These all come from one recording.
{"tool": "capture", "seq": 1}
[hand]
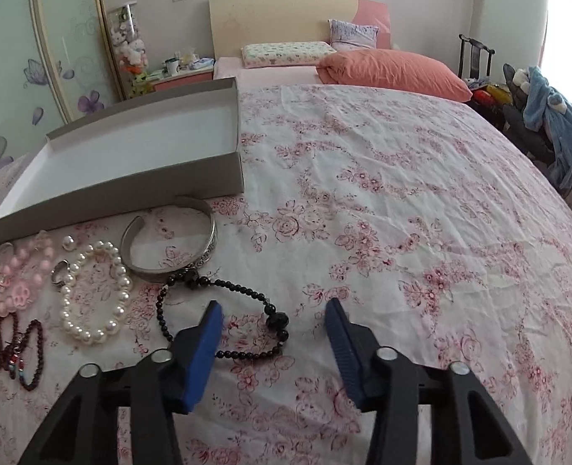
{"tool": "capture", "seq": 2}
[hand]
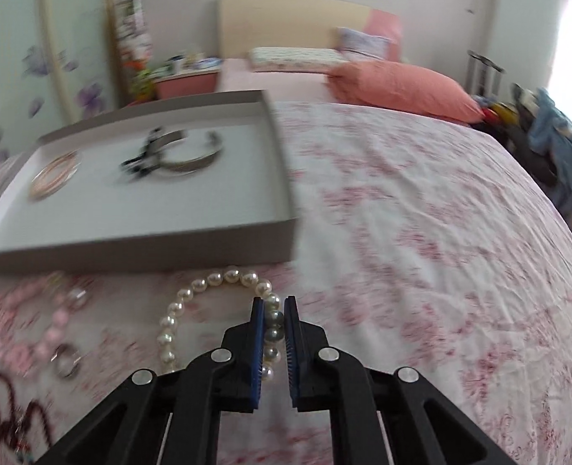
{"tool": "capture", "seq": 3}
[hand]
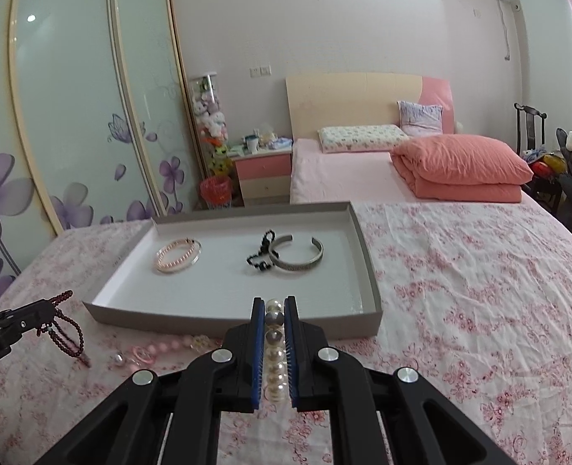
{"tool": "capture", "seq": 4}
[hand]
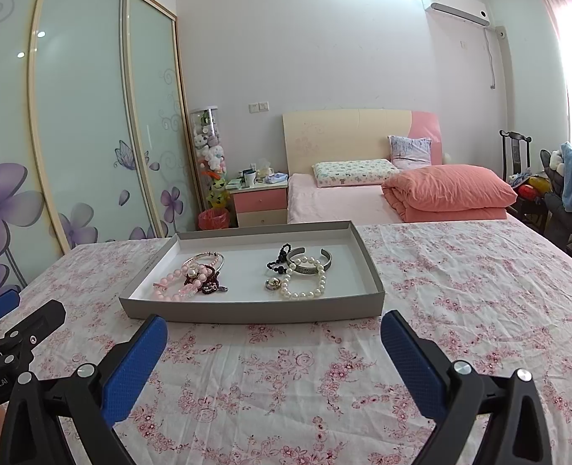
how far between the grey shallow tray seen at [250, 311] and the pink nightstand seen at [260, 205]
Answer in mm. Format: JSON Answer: {"result_mm": 1851}
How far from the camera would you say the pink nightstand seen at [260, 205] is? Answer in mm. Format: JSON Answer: {"result_mm": 2083}
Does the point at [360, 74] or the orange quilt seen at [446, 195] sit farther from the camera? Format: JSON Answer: {"result": "point at [360, 74]"}
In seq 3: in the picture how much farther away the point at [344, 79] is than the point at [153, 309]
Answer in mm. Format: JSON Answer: {"result_mm": 1538}
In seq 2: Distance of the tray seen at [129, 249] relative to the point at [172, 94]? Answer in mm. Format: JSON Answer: {"result_mm": 1882}
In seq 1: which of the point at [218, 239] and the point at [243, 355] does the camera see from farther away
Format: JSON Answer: {"result": "point at [218, 239]"}
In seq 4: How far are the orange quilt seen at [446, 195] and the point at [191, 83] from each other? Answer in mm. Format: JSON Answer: {"result_mm": 2233}
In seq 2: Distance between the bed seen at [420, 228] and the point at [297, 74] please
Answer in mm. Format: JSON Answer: {"result_mm": 1554}
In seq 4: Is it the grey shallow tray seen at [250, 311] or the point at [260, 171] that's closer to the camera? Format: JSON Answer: {"result": "grey shallow tray seen at [250, 311]"}
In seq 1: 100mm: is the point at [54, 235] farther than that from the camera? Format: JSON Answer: {"result": true}
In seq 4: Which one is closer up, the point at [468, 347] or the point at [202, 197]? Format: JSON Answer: {"result": "point at [468, 347]"}
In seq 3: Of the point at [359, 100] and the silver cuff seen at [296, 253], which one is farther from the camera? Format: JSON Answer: {"result": "point at [359, 100]"}
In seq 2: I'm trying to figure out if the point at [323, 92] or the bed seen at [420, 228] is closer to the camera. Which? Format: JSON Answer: {"result": "bed seen at [420, 228]"}
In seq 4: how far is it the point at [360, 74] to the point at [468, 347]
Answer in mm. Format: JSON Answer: {"result_mm": 2358}
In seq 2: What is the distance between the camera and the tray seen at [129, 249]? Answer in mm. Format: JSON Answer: {"result_mm": 116}
